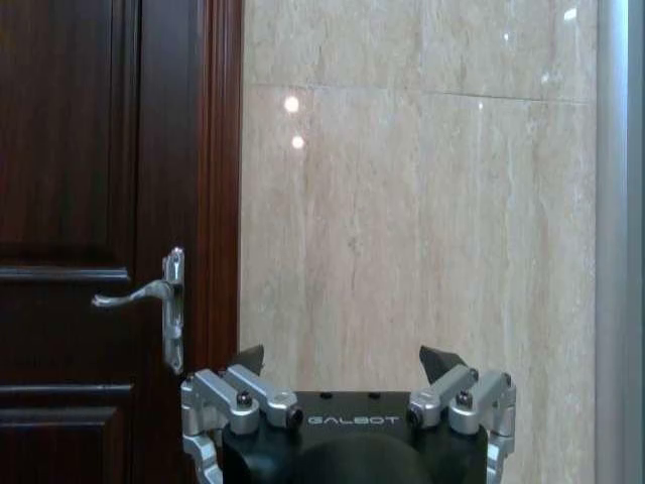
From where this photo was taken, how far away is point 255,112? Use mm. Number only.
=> 452
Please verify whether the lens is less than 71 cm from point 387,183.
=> yes
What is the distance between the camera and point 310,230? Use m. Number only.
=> 0.456
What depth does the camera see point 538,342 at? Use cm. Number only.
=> 47.7
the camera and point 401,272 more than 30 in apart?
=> no
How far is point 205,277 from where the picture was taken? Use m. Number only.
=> 0.431
